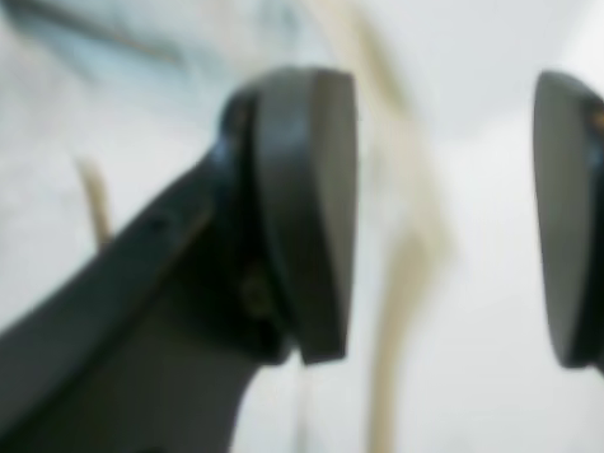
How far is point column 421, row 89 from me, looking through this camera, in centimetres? Approx. 22.6 cm.
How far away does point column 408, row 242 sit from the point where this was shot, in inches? Approx. 8.6 in.
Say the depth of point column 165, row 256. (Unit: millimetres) Approx. 82 mm.
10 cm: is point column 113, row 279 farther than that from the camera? No.
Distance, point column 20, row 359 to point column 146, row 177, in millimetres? Approx. 156 mm.
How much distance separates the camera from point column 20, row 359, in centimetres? Approx. 7.0 cm.
